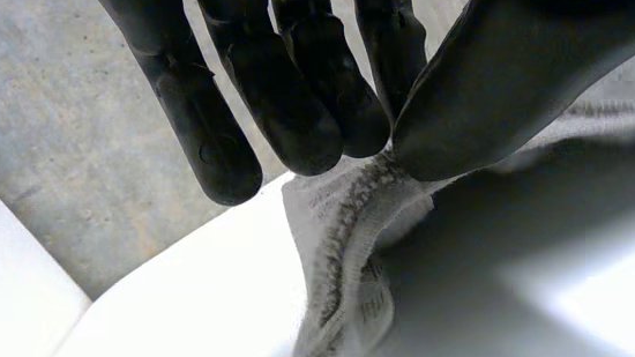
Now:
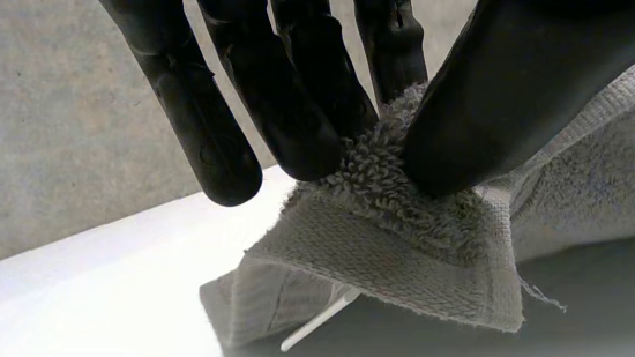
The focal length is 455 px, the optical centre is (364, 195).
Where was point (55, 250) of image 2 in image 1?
[203, 232]
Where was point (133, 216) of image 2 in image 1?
[274, 182]
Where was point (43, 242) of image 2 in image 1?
[191, 228]
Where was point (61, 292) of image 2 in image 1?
[206, 271]
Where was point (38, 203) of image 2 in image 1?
[176, 186]
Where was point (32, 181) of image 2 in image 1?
[165, 163]
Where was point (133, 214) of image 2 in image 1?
[274, 180]
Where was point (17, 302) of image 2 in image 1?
[166, 290]
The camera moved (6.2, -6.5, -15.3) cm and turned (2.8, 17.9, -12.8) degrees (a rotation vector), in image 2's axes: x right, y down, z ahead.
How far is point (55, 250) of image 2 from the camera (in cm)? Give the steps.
In image 1: (203, 232)
Lens distortion: small
With the camera's turn undone = (203, 232) rotated by (-2.8, -17.9, 12.8) degrees = (8, 202)
Shift in y = 202 - 250 = -48 px
Pixels from centre = 202 - 195 = 7 px
Depth = (focal length * move down - pixels from centre * move ahead) / shift = (455 * (-6.5) - 7 * (-15.3)) / (-48) = (-2957.5 - (-107.1)) / (-48) = -2850.4 / (-48) = 59.4 cm
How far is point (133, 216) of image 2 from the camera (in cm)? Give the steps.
In image 1: (274, 182)
Lens distortion: small
With the camera's turn undone = (274, 182) rotated by (-2.8, -17.9, 12.8) degrees = (116, 165)
Shift in y = 165 - 216 = -51 px
Pixels from centre = 165 - 195 = -30 px
Depth = (focal length * move down - pixels from centre * move ahead) / shift = (455 * (-6.5) - (-30) * (-15.3)) / (-51) = (-2957.5 - 459) / (-51) = -3416.5 / (-51) = 67.0 cm
